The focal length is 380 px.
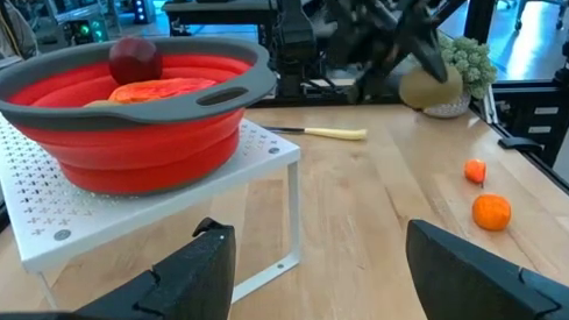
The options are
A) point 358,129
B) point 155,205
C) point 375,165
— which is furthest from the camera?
point 358,129

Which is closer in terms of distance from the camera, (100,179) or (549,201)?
(100,179)

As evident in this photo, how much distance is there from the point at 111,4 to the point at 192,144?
18.245 feet

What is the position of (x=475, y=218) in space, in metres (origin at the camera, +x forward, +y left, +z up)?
(0.443, -0.226, -0.069)

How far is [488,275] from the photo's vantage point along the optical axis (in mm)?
70

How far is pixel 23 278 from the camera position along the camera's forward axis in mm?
389

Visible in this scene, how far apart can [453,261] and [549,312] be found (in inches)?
0.93

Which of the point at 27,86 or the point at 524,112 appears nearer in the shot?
the point at 27,86

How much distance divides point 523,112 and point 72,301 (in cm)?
85.9

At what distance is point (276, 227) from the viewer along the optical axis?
448 mm

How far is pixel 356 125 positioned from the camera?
0.695 metres

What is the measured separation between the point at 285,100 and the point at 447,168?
36.5cm

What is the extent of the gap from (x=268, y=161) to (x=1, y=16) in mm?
4565

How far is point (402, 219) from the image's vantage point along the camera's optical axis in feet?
1.485

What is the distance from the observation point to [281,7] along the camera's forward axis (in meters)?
0.723

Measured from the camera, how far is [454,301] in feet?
0.263

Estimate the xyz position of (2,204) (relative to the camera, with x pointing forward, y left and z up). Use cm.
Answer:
(48.2, 36.5, -5.7)

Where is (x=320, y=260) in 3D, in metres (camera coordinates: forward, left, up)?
(0.398, -0.038, -0.106)

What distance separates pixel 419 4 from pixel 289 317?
0.365 m

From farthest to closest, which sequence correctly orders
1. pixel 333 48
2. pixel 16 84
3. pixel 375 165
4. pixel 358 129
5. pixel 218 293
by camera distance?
pixel 358 129 → pixel 375 165 → pixel 333 48 → pixel 16 84 → pixel 218 293

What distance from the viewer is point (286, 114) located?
754 mm

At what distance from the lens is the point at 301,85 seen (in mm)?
795

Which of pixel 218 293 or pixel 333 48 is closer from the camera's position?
pixel 218 293
